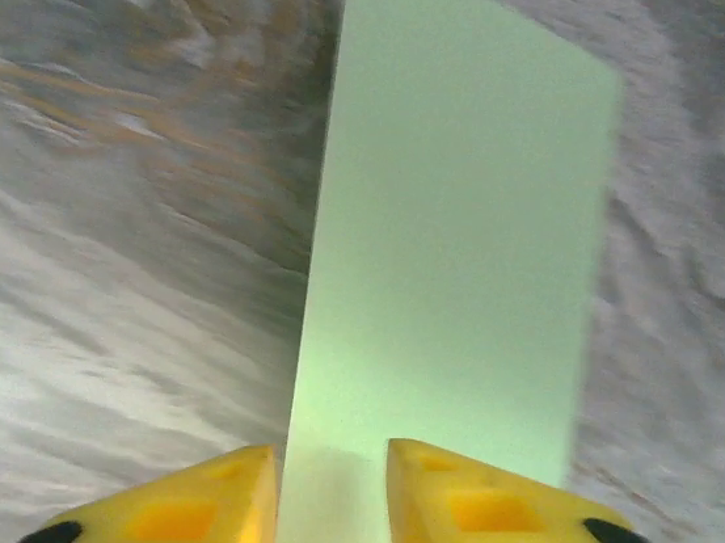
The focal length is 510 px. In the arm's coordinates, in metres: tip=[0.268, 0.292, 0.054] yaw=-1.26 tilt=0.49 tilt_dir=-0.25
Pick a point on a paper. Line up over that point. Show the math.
Paper: pixel (475, 121)
Spot straight below the gripper: (296, 416)
Gap right in the image ≈ 0.050 m
Gap up in the image ≈ 0.073 m
Image right, in the arm's axes = (cos(yaw), sin(yaw)) = (cos(-1.26), sin(-1.26)) = (0.306, -0.952)
Image up, in the arm's axes = (-sin(yaw), cos(yaw)) = (0.952, 0.306)
Move = gap right · image right + gap up · image up = 0.050 · (0.306, -0.952) + 0.073 · (0.952, 0.306) = (0.085, -0.025) m
Goal = tip + move = (0.268, 0.292) + (0.085, -0.025) = (0.353, 0.267) m
Length of the move = √(0.085² + (-0.025)²) = 0.089 m
Lined up before the move (within 0.02 m)? 0.089 ≥ 0.02, so no
